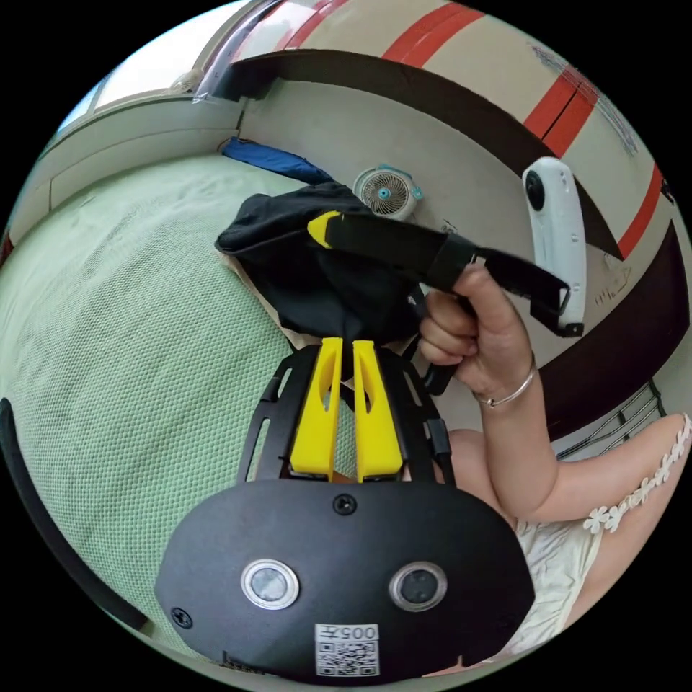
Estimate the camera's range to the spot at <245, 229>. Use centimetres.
I'd estimate 34.5 centimetres.
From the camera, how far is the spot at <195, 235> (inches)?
16.8 inches from the camera.
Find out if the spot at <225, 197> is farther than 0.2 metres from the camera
Yes
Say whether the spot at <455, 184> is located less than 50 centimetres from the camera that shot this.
No
